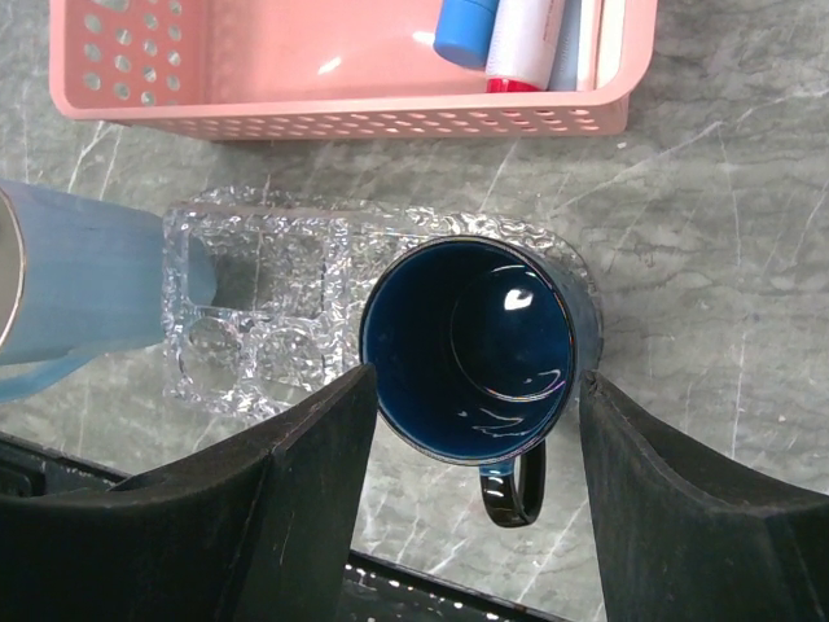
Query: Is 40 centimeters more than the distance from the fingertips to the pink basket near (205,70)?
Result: yes
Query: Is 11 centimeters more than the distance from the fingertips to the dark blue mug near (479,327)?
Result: no
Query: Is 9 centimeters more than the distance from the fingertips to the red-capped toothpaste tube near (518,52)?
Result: no
